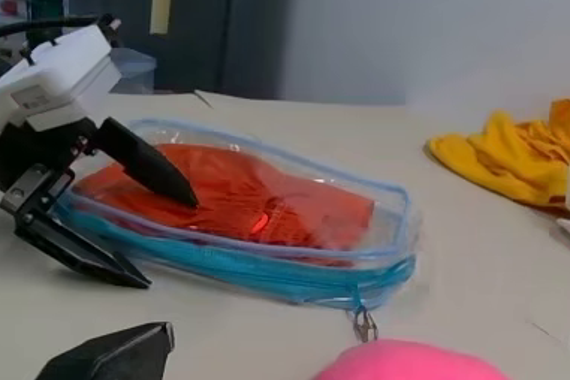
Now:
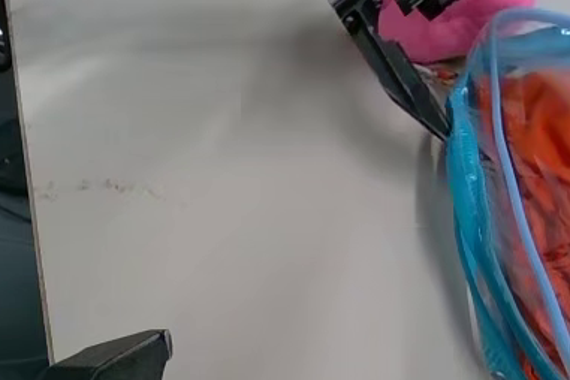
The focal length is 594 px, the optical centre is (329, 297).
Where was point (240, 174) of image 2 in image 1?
out of view
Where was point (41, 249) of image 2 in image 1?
out of view
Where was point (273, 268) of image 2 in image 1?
out of view
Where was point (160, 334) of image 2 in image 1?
on the gripper
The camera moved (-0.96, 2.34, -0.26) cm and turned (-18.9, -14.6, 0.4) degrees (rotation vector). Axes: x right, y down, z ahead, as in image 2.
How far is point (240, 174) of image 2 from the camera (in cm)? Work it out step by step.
In image 1: out of view, so can't triangulate
Depth: about 27.0 cm
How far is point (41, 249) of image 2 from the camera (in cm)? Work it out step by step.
In image 1: out of view, so can't triangulate
Depth: about 23.5 cm
